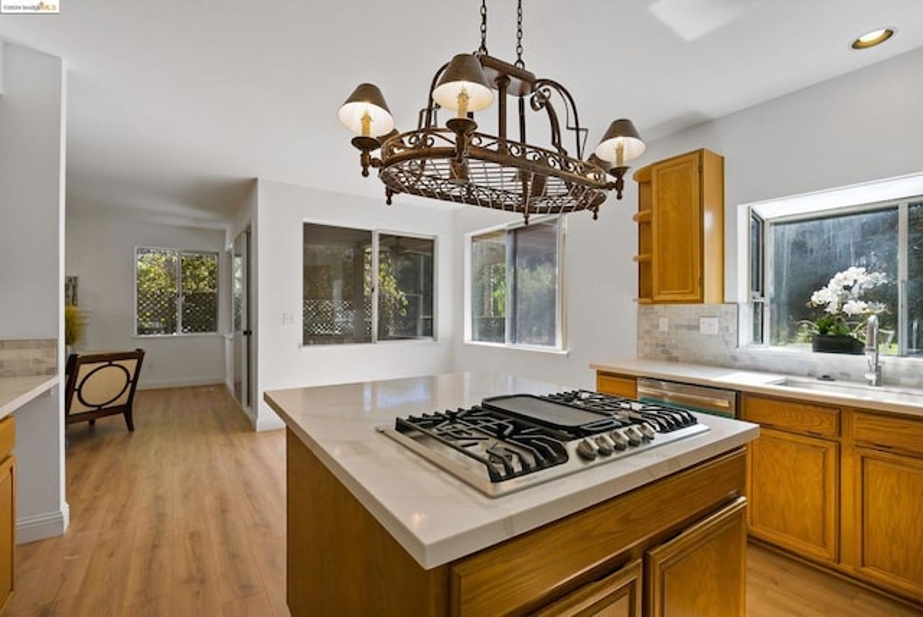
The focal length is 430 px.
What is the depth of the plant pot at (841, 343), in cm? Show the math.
Edges: (811, 342), (864, 345)
True span: about 30.0 cm
Span in the image = sqrt((864 - 811)^2 + (345 - 342)^2) = 53 px
Distance from the camera = focal length * true span / span in the image = 430 * 30.0 / 53 = 243.4 cm
